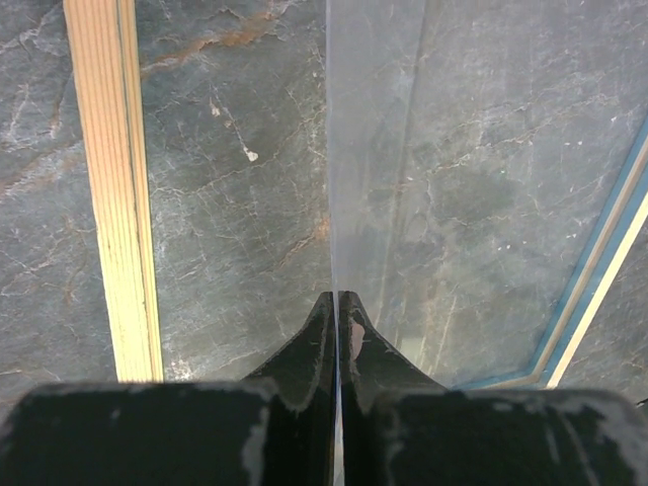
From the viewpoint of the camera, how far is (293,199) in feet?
0.708

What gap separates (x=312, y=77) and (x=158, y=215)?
0.298 ft

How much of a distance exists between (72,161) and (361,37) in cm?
12.9

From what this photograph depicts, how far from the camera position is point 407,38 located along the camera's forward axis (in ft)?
0.637

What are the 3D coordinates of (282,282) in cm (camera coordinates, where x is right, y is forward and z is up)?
(-2.2, 23.9, -2.2)

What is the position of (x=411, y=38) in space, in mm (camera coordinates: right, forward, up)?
(40, 195, 92)

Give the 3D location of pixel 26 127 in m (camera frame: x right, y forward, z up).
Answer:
(-0.109, 0.165, 0.043)

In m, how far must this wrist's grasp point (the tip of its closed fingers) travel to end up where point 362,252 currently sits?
0.101

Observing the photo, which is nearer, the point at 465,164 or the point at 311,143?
the point at 311,143

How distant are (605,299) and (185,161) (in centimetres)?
36.2

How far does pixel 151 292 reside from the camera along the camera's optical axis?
21.1 cm

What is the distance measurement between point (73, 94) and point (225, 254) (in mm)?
92

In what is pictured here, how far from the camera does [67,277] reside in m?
0.198

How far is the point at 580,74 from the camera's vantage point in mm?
235

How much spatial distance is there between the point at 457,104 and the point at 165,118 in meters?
0.139

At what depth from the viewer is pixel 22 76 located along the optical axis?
0.515ft

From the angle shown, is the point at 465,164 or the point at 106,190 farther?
the point at 465,164

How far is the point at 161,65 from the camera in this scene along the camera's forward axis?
6.65 inches

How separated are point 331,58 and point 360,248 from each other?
0.335ft

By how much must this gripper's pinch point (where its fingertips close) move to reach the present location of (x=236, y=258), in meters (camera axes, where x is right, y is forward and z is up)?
(-0.049, 0.073, 0.011)

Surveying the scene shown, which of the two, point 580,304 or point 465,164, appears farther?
point 580,304

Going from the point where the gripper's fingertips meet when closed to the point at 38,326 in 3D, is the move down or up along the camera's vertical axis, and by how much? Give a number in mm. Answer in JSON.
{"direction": "down", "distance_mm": 19}

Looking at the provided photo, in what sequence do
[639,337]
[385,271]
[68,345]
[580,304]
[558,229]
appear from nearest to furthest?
[68,345]
[385,271]
[558,229]
[580,304]
[639,337]

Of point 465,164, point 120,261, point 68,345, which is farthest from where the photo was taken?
point 465,164

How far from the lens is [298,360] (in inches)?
3.44

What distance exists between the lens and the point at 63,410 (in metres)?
0.034

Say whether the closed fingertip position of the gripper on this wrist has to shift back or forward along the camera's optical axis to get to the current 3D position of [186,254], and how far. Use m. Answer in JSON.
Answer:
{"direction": "forward", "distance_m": 0.063}
